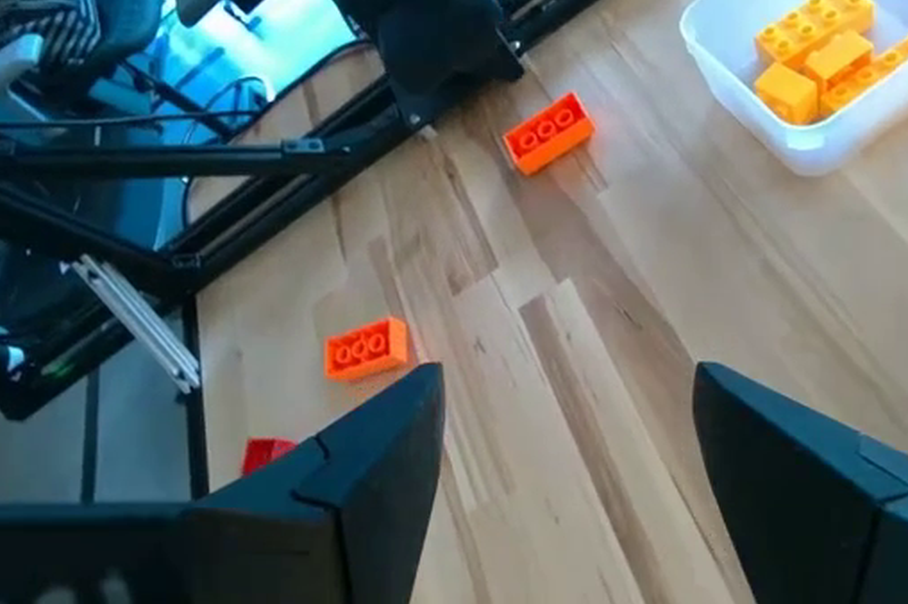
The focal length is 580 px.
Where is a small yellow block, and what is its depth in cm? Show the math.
Pixel: (844, 54)
Opposite edges: (811, 79), (864, 39)
Apparent size = √((864 − 811)² + (79 − 39)²) = 66 px
Real size ≈ 3.7 cm
Depth = focal length × real size ÷ apparent size = 580 × 3.7 ÷ 66 = 32.5 cm
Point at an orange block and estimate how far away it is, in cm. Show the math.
Pixel: (558, 127)
Opposite edges: (513, 157), (585, 111)
Apparent size = √((585 − 513)² + (157 − 111)²) = 85 px
Real size ≈ 6.6 cm
Depth = focal length × real size ÷ apparent size = 580 × 6.6 ÷ 85 = 45.0 cm
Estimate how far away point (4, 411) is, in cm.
64.2
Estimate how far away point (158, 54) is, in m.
2.421
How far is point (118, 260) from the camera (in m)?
0.535
